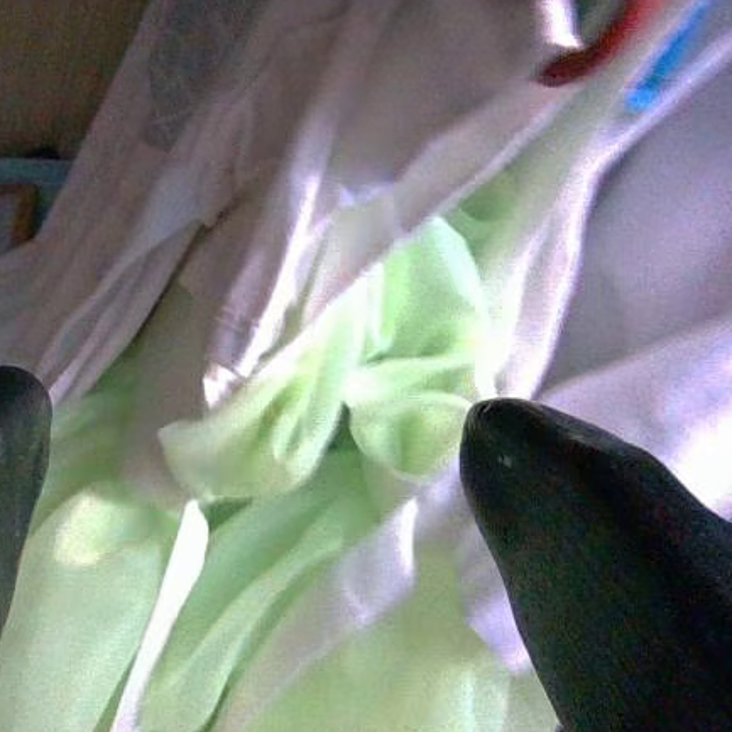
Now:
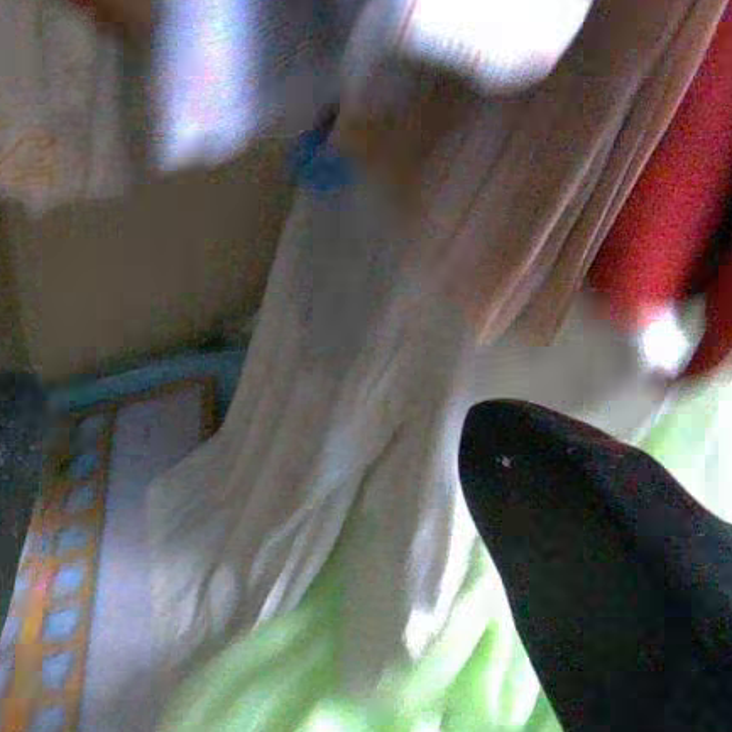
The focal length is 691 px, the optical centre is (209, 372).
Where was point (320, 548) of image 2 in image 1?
[123, 328]
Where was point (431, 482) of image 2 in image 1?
[271, 210]
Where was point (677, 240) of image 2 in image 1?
out of view
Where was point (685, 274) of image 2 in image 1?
out of view
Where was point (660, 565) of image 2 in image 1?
on the gripper
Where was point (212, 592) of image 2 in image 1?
out of view
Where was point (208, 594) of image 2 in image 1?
out of view
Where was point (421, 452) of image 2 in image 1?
[266, 178]
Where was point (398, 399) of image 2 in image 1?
[248, 134]
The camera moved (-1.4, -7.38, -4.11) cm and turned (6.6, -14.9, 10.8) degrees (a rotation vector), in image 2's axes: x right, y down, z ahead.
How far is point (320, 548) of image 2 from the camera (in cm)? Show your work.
Same point in image 1: (123, 328)
Lens distortion: small
Without the rotation = (123, 328) rotated by (-6.6, 14.9, -10.8) degrees = (304, 408)
Parallax in y = 408 − 548 = -140 px
Pixels from centre = 408 − 372 = 36 px
Depth = (focal length × move down − pixels from centre × move ahead) ÷ parallax = (691 × (-7.38) − 36 × (-4.11)) ÷ (-140) = (-5099.58 − (-147.96)) ÷ (-140) = -4951.62 ÷ (-140) = 35.4 cm
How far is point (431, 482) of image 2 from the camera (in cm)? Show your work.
Same point in image 1: (271, 210)
Lens distortion: small
Without the rotation = (271, 210) rotated by (-6.6, 14.9, -10.8) degrees = (431, 259)
Parallax in y = 259 − 482 = -223 px
Pixels from centre = 259 − 372 = -113 px
Depth = (focal length × move down − pixels from centre × move ahead) ÷ parallax = (691 × (-7.38) − (-113) × (-4.11)) ÷ (-223) = (-5099.58 − 464.43) ÷ (-223) = -5564.01 ÷ (-223) = 25.0 cm
